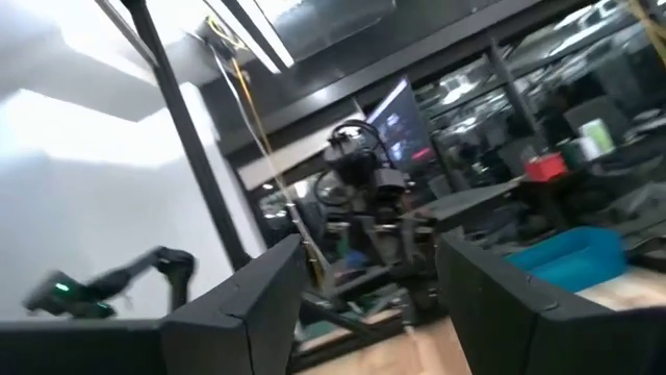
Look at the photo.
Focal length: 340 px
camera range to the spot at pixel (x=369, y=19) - 327.0cm
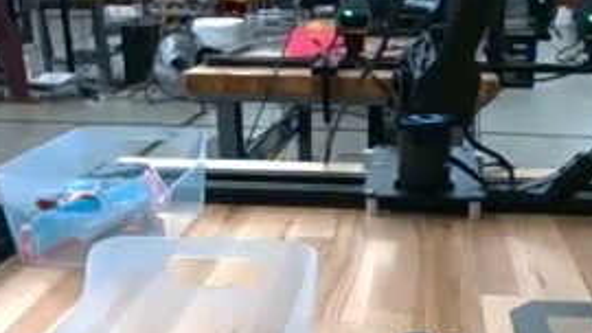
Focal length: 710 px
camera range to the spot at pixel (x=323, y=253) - 64.0cm
